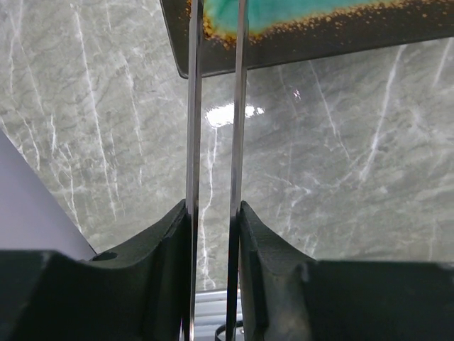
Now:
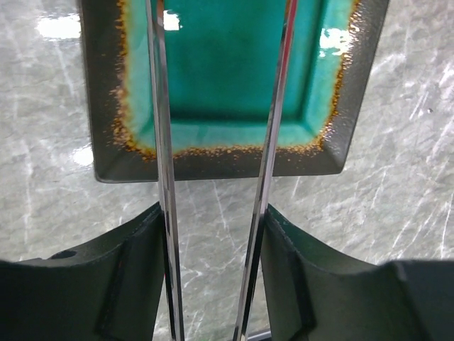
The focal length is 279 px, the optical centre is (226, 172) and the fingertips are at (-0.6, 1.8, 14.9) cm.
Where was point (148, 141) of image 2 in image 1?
[228, 24]
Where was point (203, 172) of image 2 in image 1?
[296, 52]
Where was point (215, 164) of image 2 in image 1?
[310, 39]
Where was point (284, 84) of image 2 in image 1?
out of view
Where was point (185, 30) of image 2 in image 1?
out of view
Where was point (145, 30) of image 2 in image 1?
out of view
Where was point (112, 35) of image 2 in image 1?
out of view
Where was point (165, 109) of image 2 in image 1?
out of view
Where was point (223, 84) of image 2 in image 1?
out of view
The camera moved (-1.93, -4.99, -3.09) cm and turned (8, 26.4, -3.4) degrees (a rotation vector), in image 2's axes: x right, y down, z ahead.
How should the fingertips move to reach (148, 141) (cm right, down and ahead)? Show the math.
In image 1: (228, 24)
Lens distortion: small
Without the rotation = (228, 24) rotated by (-8, -26.4, 3.4) degrees = (103, 56)
Shift in y = 56 - 141 = -85 px
Pixels from centre = 56 - 172 = -116 px
Depth = (focal length * move down - pixels from centre * move ahead) / shift = (279 * (-4.99) - (-116) * (-3.09)) / (-85) = (-1392.21 - 358.44) / (-85) = -1750.65 / (-85) = 20.6 cm
Right of the camera = (x - centre x) * depth / focal length = (148 - 226) * 20.6 / 279 = -5.8 cm
Down from the camera = (y - centre y) * depth / focal length = (141 - 172) * 20.6 / 279 = -2.3 cm
From the fingertips = (right, down, depth) - fingertips = (-5.8, -2.3, 20.6) - (-0.6, 1.8, 14.9) = (-5.2, -4.1, 5.7) cm
If I closed now, would that point be between the fingertips? no
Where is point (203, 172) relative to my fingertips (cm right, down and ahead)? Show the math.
In image 1: (296, 52)
Lens distortion: small
Without the rotation = (296, 52) rotated by (-8, -26.4, 3.4) degrees = (170, 98)
Shift in y = 98 - 172 = -74 px
Pixels from centre = 98 - 172 = -74 px
Depth = (focal length * move down - pixels from centre * move ahead) / shift = (279 * (-4.99) - (-74) * (-3.09)) / (-74) = (-1392.21 - 228.66) / (-74) = -1620.87 / (-74) = 21.9 cm
Right of the camera = (x - centre x) * depth / focal length = (203 - 226) * 21.9 / 279 = -1.8 cm
Down from the camera = (y - centre y) * depth / focal length = (172 - 172) * 21.9 / 279 = 0.0 cm
From the fingertips = (right, down, depth) - fingertips = (-1.8, 0.0, 21.9) - (-0.6, 1.8, 14.9) = (-1.2, -1.8, 7.0) cm
If I closed now, would that point be between the fingertips? no
